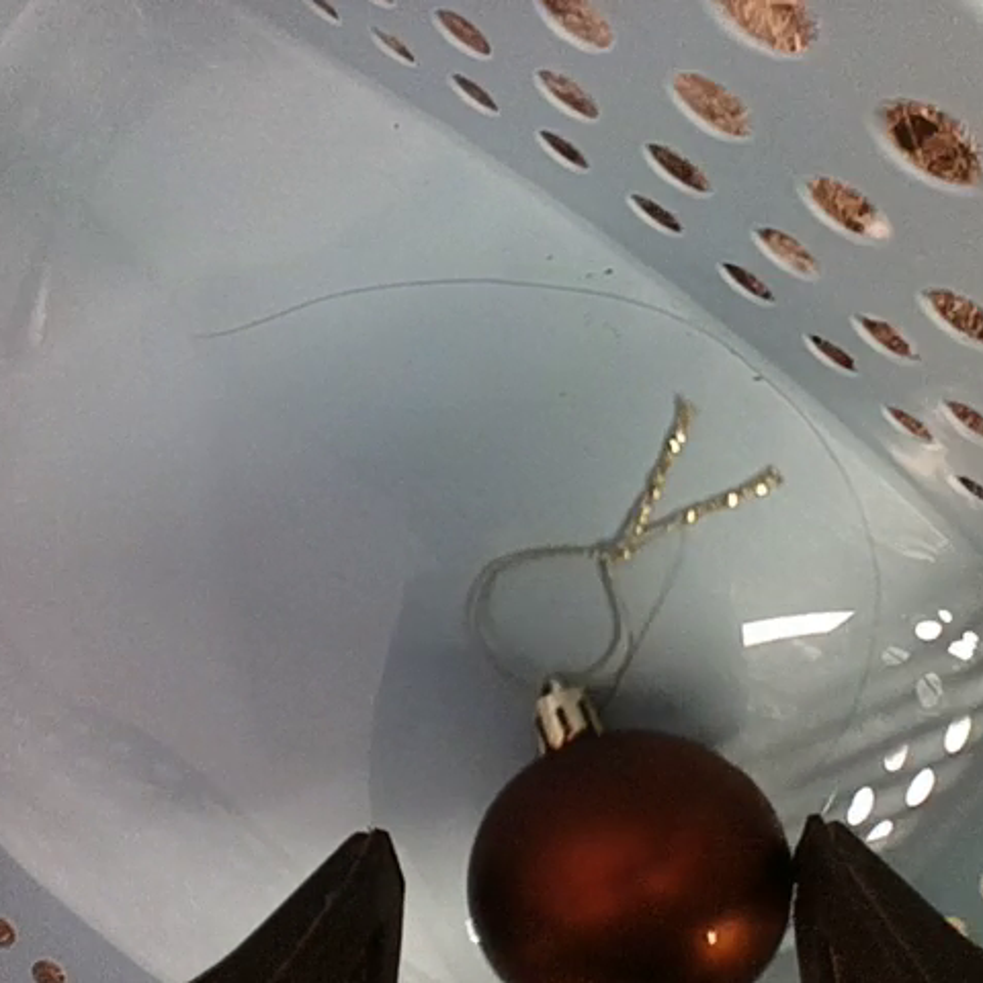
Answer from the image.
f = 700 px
Input: Along the viewing direction, how far away is the dark red bauble?
Output: 8.2 cm from the camera.
Input: Exercise: find the lateral displacement from the fingertips to the dark red bauble.
Output: Probably 0.4 cm right.
Input: Give the vertical distance between the gripper's pointing direction and the dark red bauble in the hand-mounted camera view.
Output: 1.1 cm up relative to the gripper axis.
